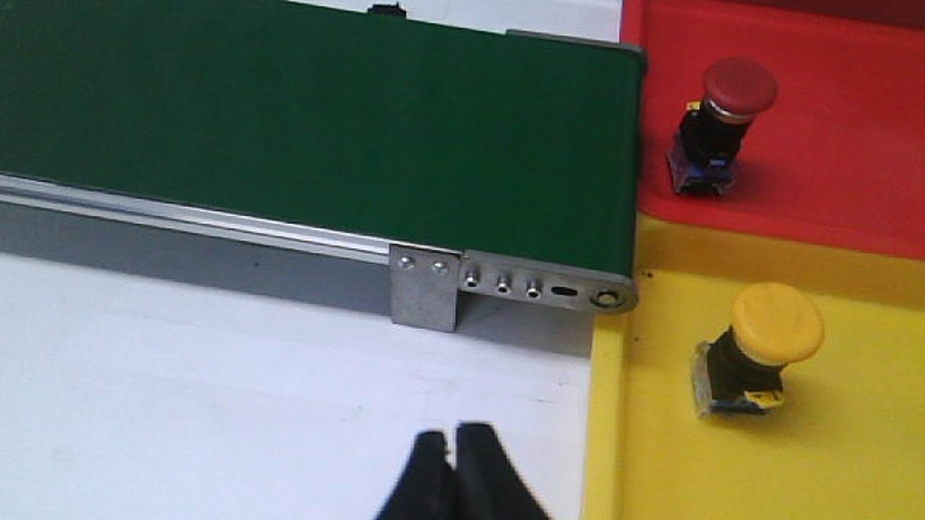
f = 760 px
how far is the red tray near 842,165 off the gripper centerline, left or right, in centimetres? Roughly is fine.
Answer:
24 centimetres to the right.
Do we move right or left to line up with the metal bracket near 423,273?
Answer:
I'm going with left.
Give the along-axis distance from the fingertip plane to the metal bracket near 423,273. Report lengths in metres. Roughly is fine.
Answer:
The metal bracket near 423,273: 0.24 metres.
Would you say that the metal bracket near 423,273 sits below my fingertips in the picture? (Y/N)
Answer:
N.
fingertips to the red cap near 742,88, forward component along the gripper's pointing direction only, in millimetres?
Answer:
Around 305 millimetres forward.
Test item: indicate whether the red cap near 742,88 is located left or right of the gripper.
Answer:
I'd say right.
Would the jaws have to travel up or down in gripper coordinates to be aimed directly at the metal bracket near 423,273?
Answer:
It's down in the gripper's frame.
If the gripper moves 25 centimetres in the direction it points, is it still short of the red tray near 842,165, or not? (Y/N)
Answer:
Y
